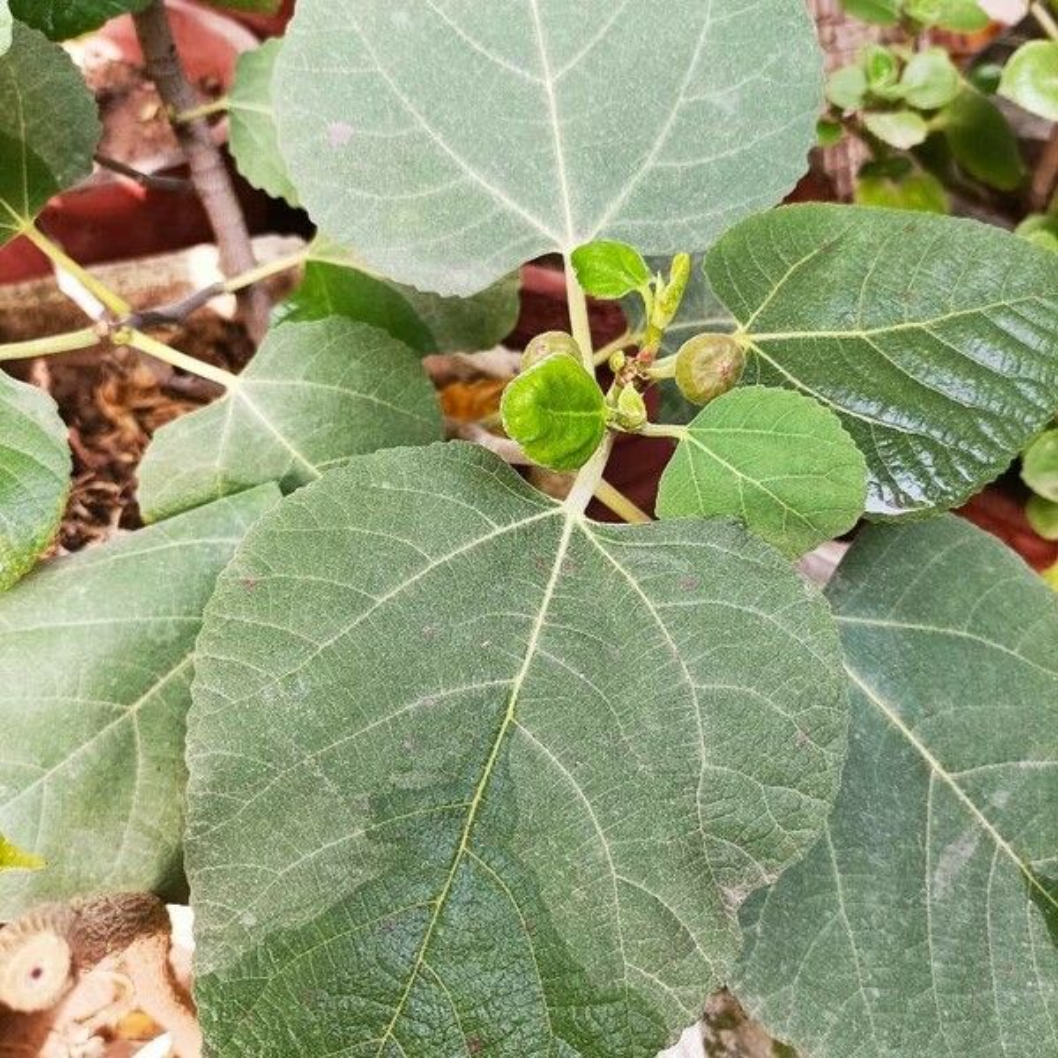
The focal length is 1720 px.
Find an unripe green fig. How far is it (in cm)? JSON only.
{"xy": [709, 367], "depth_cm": 35.4}
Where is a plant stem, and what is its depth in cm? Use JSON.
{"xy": [177, 358], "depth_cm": 40.0}
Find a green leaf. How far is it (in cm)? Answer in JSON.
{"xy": [291, 417], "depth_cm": 40.1}
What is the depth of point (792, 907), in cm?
37.1
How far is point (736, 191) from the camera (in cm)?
37.2
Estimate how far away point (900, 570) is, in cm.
39.3
